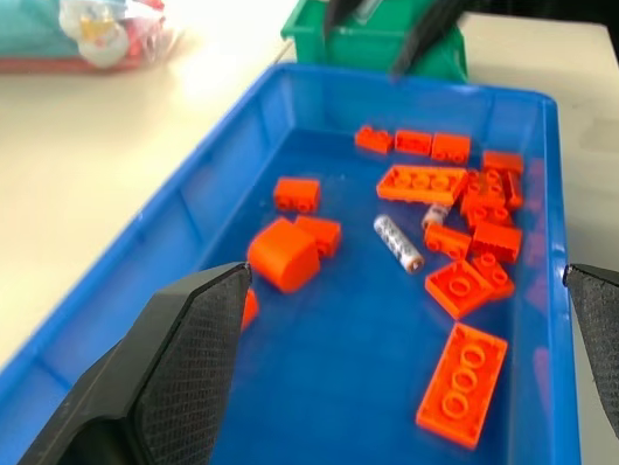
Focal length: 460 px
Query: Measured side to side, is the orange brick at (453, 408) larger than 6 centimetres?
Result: No
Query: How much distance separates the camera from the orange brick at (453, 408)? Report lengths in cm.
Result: Roughly 21.7 centimetres
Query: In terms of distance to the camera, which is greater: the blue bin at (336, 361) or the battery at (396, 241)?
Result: The battery
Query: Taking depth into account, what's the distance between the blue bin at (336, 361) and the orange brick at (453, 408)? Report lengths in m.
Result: Roughly 0.067 metres
